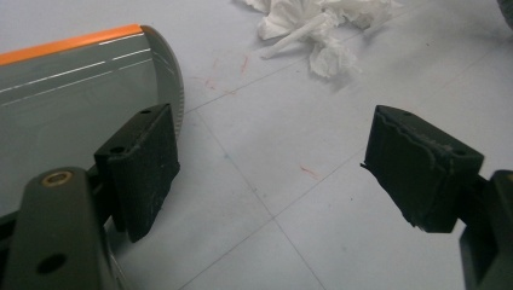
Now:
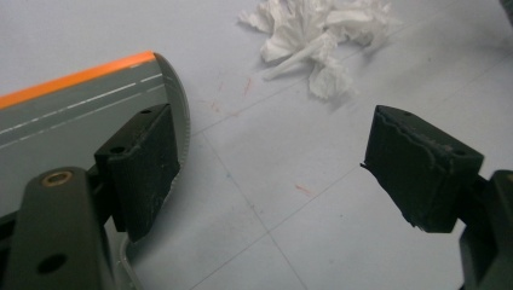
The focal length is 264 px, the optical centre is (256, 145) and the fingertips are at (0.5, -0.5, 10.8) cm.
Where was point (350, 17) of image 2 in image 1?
out of view
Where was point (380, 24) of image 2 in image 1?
[381, 4]
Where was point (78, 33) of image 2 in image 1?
[51, 1]
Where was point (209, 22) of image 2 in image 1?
out of view
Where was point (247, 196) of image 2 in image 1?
[248, 178]
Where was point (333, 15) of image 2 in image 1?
out of view
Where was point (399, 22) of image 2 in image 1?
[398, 5]
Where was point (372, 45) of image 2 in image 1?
[371, 27]
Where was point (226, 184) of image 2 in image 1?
[224, 165]
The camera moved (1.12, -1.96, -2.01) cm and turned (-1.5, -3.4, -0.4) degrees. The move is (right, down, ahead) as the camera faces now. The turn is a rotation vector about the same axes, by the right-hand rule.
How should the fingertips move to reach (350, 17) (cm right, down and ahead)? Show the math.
In image 1: out of view, so can't triangulate
Depth by eye ≈ 25.7 cm
Right of the camera = (x - centre x) * depth / focal length = (350 - 256) * 25.7 / 264 = 9.2 cm
Down from the camera = (y - centre y) * depth / focal length = (17 - 145) * 25.7 / 264 = -12.5 cm
Offset = (right, down, depth) - fingertips = (9.2, -12.5, 25.7) - (0.5, -0.5, 10.8) = (8.7, -12.0, 14.9) cm
Would closing now pinch that exact spot? no
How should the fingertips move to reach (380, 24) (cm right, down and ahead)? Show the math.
In image 1: (381, 4)
Lens distortion: small
Without the rotation = (381, 4) rotated by (1.5, 3.4, 0.4) degrees = (404, -9)
Parallax in y = -9 - 24 = -33 px
Pixels from centre = -9 - 145 = -154 px
Depth = (focal length * move down - pixels from centre * move ahead) / parallax = (264 * (-1.96) - (-154) * (-2.01)) / (-33) = (-517.44 - 309.54) / (-33) = -826.98 / (-33) = 25.1 cm
Right of the camera = (x - centre x) * depth / focal length = (380 - 256) * 25.1 / 264 = 11.8 cm
Down from the camera = (y - centre y) * depth / focal length = (24 - 145) * 25.1 / 264 = -11.5 cm
Offset = (right, down, depth) - fingertips = (11.8, -11.5, 25.1) - (0.5, -0.5, 10.8) = (11.3, -11.0, 14.3) cm
Would closing now pinch that exact spot? no
